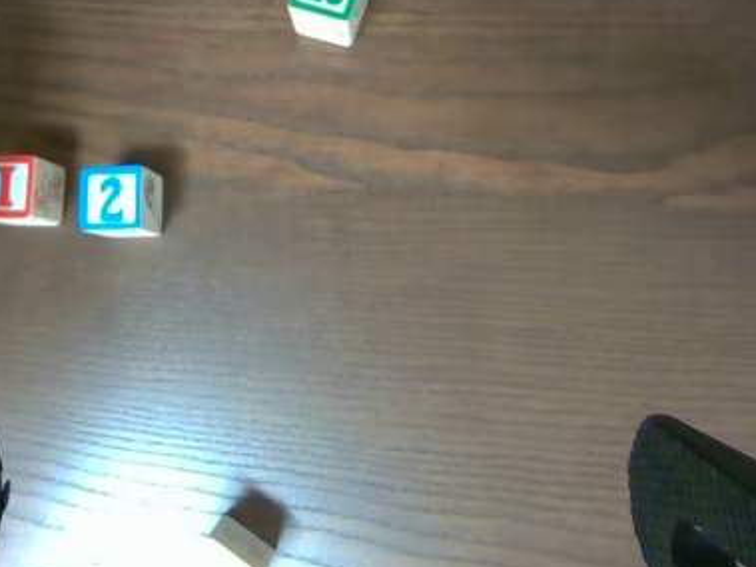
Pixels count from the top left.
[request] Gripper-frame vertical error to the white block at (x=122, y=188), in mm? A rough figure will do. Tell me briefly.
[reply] Move 32mm down.
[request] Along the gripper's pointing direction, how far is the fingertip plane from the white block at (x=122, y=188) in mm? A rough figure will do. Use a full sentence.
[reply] Along where the gripper points, the separation between its tips and the white block at (x=122, y=188) is 203mm.
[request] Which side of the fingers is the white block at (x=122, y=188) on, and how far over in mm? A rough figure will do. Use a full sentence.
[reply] Laterally, the white block at (x=122, y=188) lies away from the gripper tips by 84mm to the left.
